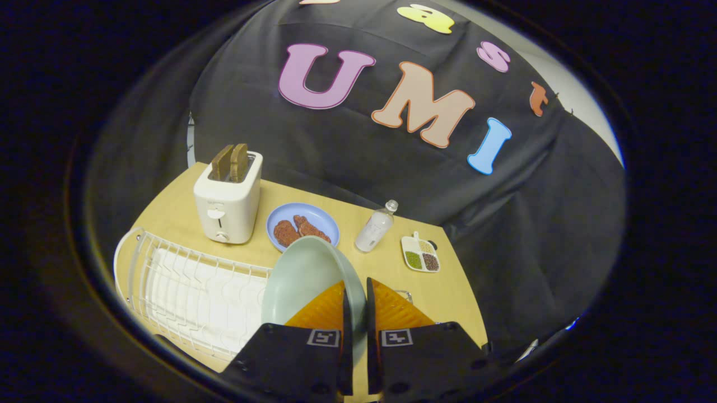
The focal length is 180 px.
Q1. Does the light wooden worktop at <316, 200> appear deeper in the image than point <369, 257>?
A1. Yes

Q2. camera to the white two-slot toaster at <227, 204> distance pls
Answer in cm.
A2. It's 28.7 cm away.

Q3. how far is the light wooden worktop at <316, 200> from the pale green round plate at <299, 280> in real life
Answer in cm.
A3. It's about 44.8 cm.

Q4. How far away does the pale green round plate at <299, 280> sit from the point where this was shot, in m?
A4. 0.215 m from the camera.

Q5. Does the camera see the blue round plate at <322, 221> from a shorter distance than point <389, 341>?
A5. No

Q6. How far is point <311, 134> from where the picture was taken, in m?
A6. Approximately 0.611 m.

